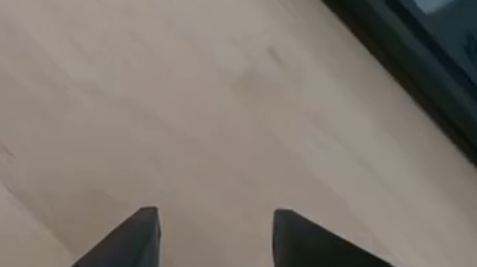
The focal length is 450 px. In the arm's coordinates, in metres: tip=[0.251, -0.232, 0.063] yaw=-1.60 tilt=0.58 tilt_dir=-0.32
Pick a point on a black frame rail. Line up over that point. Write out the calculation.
Black frame rail: pixel (394, 55)
Spot straight below the gripper: (168, 231)
Gap right in the picture ≈ 0.105 m
Gap up in the picture ≈ 0.081 m
Picture right, in the arm's axes = (cos(yaw), sin(yaw)) = (cos(-1.60), sin(-1.60)) = (-0.029, -1.000)
Picture up, in the arm's axes = (-sin(yaw), cos(yaw)) = (1.000, -0.029)
Move = gap right × picture right + gap up × picture up = 0.105 × (-0.029, -1.000) + 0.081 × (1.000, -0.029) = (0.078, -0.107) m
Goal = tip + move = (0.251, -0.232) + (0.078, -0.107) = (0.329, -0.339) m
Length of the move = √(0.078² + (-0.107)²) = 0.132 m
Lined up before the move (within 0.02 m)? 0.132 ≥ 0.02, so no
